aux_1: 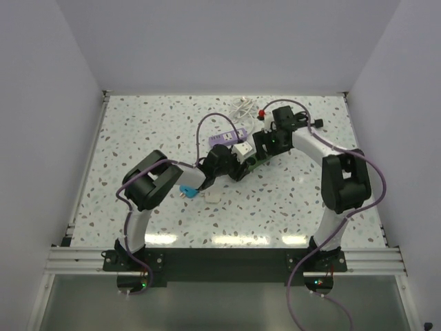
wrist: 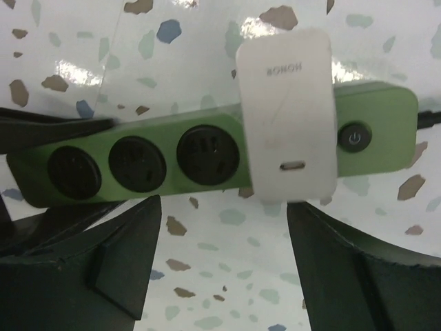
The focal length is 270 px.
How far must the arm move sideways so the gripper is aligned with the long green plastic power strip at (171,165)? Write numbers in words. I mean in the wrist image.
left: three centimetres

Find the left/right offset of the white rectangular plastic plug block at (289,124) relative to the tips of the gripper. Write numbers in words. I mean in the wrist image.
right: two centimetres

